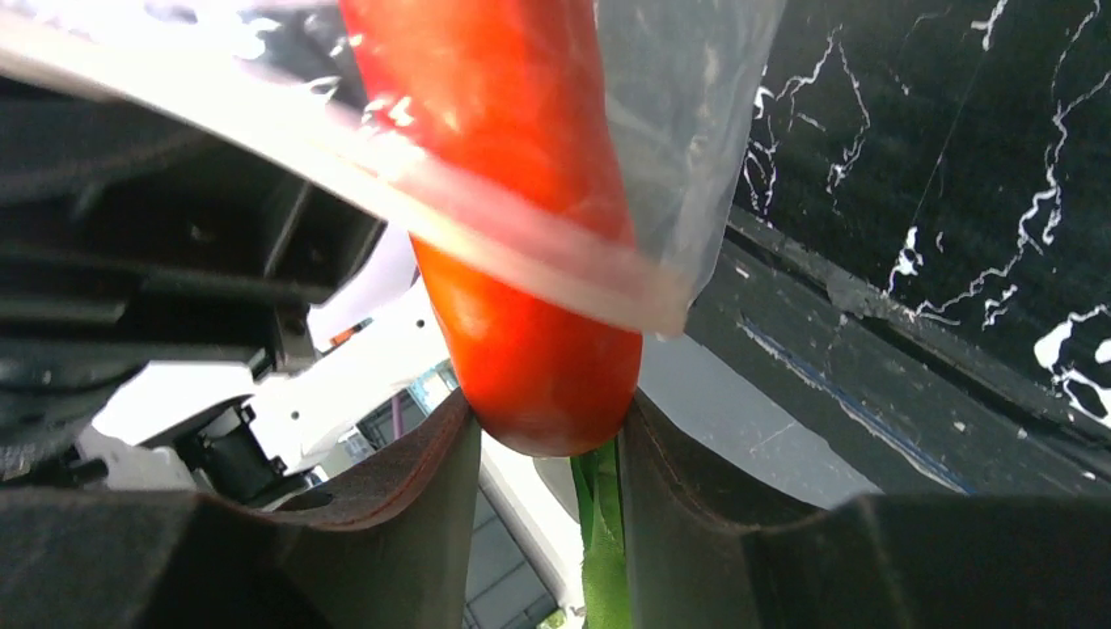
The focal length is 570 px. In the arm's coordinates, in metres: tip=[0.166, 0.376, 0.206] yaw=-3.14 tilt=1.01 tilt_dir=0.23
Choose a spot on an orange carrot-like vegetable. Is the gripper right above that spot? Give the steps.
Orange carrot-like vegetable: at (491, 62)
Spot straight below the gripper: (993, 120)
Gap right in the image ≈ -0.007 m
Gap up in the image ≈ 0.096 m
Image right, in the arm's axes = (cos(yaw), sin(yaw)) = (cos(-3.14), sin(-3.14)) = (-1.000, -0.002)
Image up, in the arm's axes = (-sin(yaw), cos(yaw)) = (0.002, -1.000)
Move = gap right × image right + gap up × image up = -0.007 × (-1.000, -0.002) + 0.096 × (0.002, -1.000) = (0.007, -0.096) m
New position = tip + move = (0.166, 0.376) + (0.007, -0.096) = (0.173, 0.280) m
Distance to move = √(0.007² + (-0.096)²) = 0.096 m
Lined up (within 0.02 m)? 0.096 ≥ 0.02, so no
